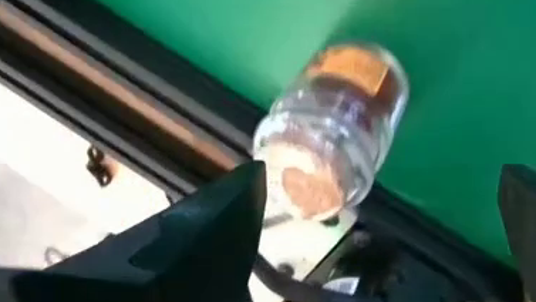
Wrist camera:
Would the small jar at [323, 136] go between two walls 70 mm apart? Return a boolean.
true
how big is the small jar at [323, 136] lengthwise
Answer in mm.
The longest visible dimension of the small jar at [323, 136] is 65 mm.
